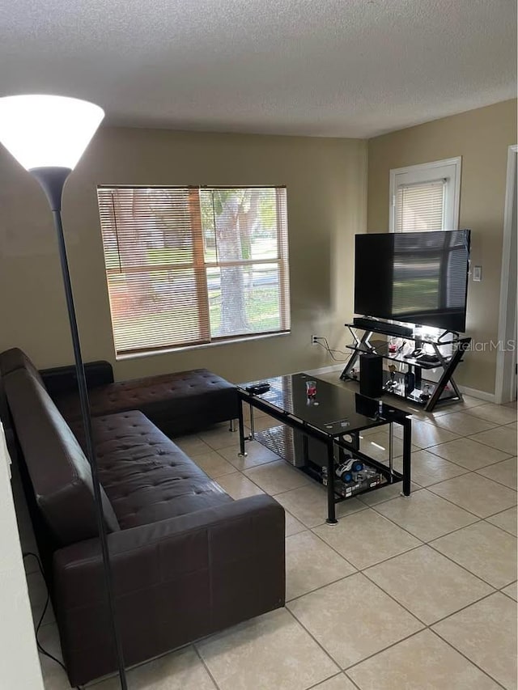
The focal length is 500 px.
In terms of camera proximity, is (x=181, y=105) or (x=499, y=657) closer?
(x=499, y=657)

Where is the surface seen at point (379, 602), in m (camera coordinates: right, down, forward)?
(0.51, 1.09, 2.13)

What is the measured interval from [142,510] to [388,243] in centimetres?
341

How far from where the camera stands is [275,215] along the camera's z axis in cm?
495

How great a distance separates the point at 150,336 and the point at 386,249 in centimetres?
232

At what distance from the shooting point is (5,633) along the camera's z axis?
101 centimetres

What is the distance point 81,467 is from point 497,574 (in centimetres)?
187

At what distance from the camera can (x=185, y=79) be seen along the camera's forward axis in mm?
2939

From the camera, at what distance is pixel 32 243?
393 centimetres

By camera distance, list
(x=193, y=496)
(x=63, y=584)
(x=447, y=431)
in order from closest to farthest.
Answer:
(x=63, y=584), (x=193, y=496), (x=447, y=431)

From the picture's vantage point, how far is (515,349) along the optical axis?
4.23 m

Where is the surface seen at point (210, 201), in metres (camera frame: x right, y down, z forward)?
(-0.44, -1.32, 4.60)

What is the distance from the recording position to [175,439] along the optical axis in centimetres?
391

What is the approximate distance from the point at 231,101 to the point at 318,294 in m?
2.31

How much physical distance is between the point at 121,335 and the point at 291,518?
7.91 feet

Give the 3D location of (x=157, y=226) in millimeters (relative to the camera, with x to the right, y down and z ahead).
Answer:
(-888, -1033, 4402)

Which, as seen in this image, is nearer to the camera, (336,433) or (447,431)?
(336,433)

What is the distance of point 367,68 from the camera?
9.49ft

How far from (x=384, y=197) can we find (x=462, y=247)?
1.38 metres

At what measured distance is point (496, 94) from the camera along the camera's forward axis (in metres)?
3.65

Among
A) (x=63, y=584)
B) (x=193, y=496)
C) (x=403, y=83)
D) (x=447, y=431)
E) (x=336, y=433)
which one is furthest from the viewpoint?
(x=447, y=431)

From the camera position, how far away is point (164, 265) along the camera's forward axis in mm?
4496

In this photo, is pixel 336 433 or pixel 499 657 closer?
pixel 499 657
